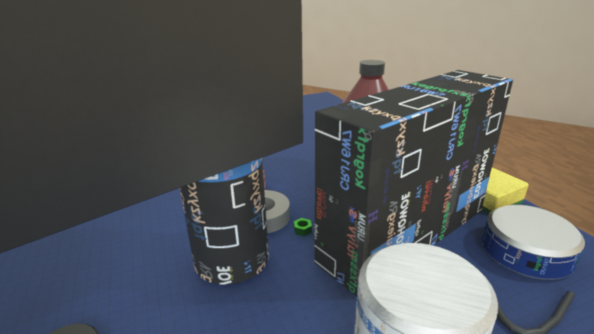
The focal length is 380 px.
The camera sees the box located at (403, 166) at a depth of 31.1 cm.
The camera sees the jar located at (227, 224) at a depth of 32.4 cm.
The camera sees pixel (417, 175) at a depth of 33.1 cm.
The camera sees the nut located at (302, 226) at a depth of 42.5 cm.
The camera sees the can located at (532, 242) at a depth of 35.5 cm.
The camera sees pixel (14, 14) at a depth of 15.8 cm.
